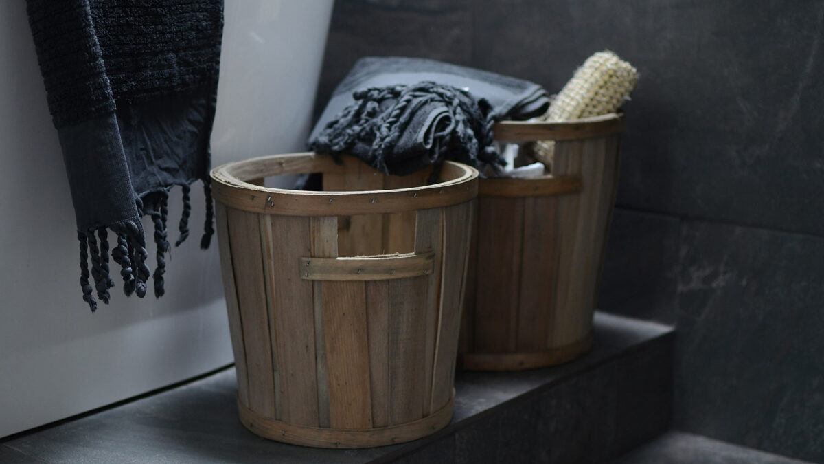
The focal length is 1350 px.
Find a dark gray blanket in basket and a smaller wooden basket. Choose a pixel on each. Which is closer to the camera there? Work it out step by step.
Dark gray blanket in basket: pixel (421, 113), depth: about 157.3 cm
Smaller wooden basket: pixel (342, 296), depth: about 140.4 cm
Comparison: 140.4 < 157.3
Closer to the camera: smaller wooden basket
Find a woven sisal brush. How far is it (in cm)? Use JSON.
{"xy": [589, 95], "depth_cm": 172.2}
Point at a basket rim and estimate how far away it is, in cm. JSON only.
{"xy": [330, 199], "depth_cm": 137.1}
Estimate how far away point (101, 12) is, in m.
1.383
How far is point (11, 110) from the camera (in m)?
1.394
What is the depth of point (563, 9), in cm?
190.2
